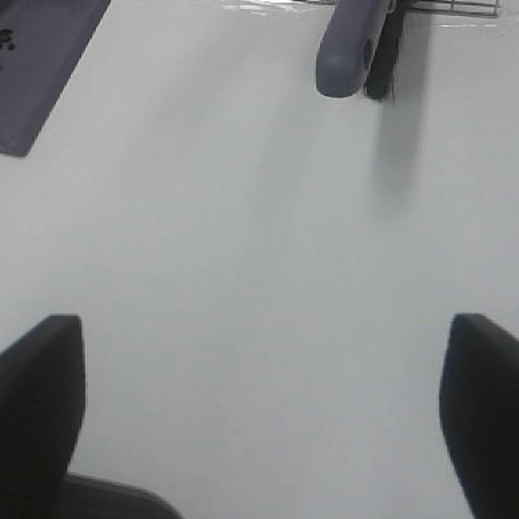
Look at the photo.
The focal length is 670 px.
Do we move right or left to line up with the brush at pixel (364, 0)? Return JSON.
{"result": "right"}
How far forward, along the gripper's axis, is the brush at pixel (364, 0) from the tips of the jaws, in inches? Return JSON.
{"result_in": 11.4}
